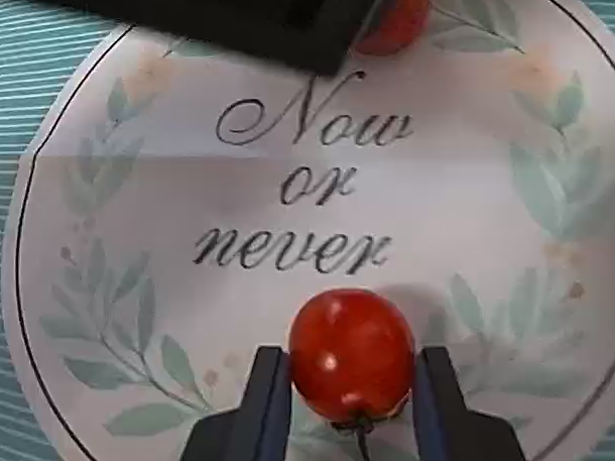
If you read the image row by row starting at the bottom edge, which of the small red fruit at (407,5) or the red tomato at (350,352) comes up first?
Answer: the red tomato
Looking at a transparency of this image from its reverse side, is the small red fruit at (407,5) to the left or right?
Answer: left
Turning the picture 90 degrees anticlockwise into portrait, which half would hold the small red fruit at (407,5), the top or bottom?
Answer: top
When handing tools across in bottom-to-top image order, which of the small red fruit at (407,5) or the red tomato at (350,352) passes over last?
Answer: the small red fruit
